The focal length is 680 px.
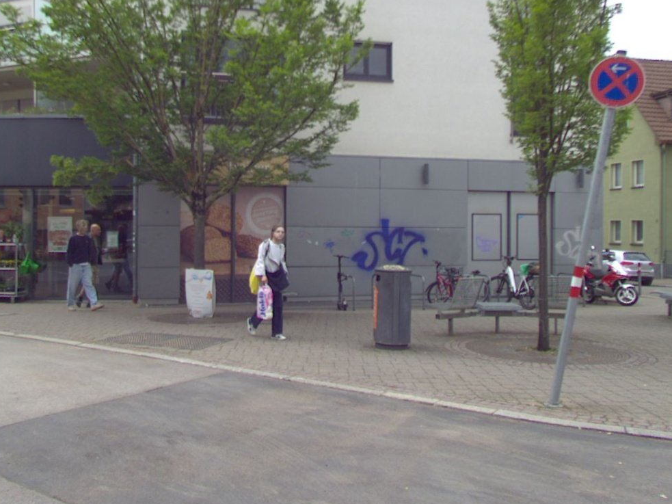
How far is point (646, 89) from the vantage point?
582 cm

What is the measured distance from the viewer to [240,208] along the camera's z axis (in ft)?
54.3

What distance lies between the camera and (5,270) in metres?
15.7

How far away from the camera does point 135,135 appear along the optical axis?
38.5ft

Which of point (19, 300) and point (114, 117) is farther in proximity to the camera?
point (19, 300)

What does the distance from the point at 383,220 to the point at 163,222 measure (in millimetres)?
5587

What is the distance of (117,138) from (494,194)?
10879 mm

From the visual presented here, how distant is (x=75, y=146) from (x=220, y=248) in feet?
14.5

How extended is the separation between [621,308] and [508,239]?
3666 mm

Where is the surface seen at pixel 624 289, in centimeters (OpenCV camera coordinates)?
(665, 83, 1676)

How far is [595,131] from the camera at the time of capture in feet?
27.6

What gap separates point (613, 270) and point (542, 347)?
28.6 feet

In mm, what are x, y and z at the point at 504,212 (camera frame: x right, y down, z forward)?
(4462, -1055, 18875)

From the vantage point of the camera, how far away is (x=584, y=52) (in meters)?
8.08

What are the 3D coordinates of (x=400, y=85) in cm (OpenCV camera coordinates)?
(163, -419, 1770)

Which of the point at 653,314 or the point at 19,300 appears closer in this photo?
the point at 653,314

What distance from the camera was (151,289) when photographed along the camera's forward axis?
51.7 ft

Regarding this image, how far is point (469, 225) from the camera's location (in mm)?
18550

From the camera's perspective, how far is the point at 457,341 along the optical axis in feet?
32.1

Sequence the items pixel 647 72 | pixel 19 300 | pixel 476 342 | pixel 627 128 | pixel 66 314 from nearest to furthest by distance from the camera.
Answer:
1. pixel 647 72
2. pixel 627 128
3. pixel 476 342
4. pixel 66 314
5. pixel 19 300

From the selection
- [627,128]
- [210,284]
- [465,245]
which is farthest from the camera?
[465,245]

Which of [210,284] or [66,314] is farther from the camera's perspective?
[66,314]

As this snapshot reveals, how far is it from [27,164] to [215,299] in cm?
733
